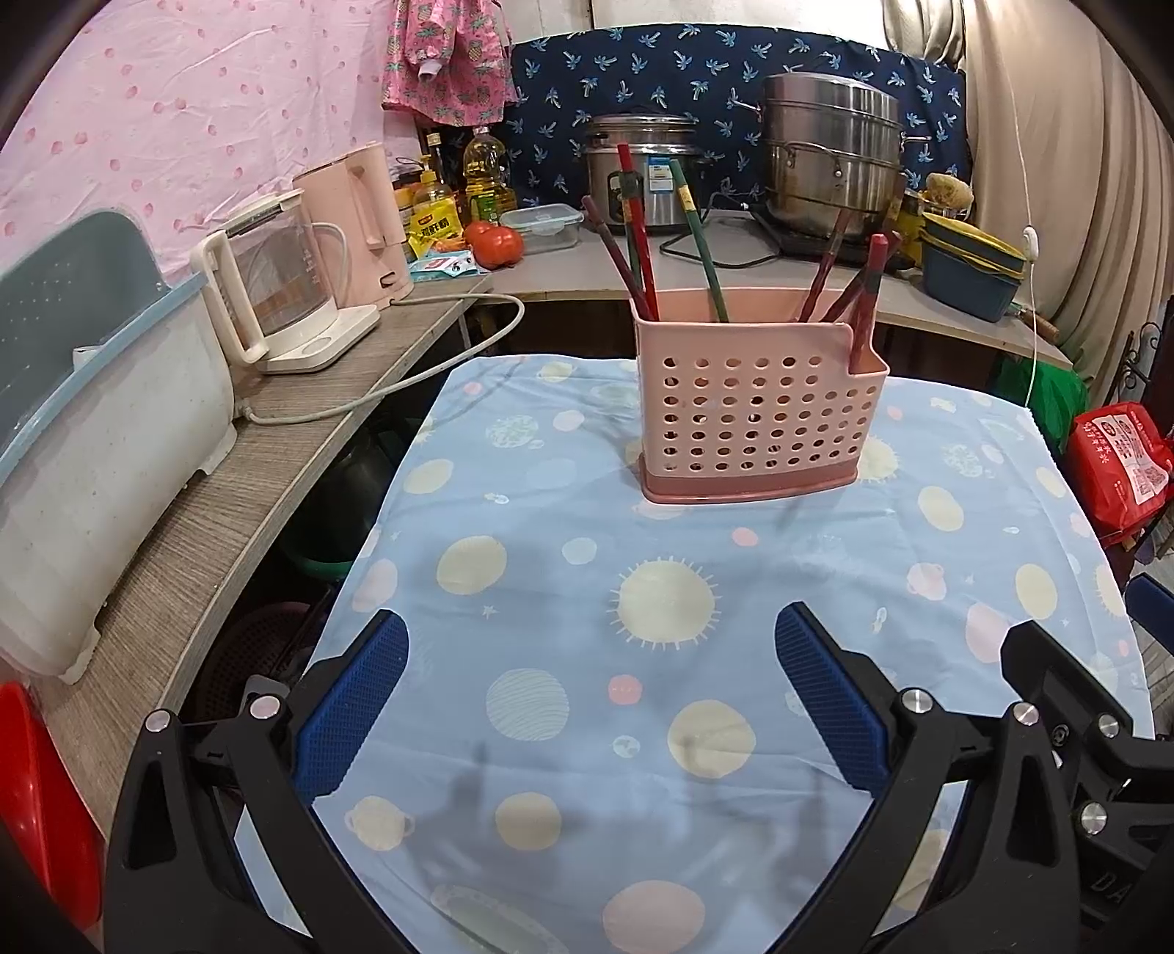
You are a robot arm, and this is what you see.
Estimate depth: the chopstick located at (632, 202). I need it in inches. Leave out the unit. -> 9.8
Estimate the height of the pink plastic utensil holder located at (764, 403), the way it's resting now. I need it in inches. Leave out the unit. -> 5.6
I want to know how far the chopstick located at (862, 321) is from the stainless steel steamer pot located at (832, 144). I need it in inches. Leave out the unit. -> 24.5
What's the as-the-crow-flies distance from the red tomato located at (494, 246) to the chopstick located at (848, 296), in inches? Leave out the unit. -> 25.2
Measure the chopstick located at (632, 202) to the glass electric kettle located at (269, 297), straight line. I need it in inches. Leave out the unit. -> 17.5
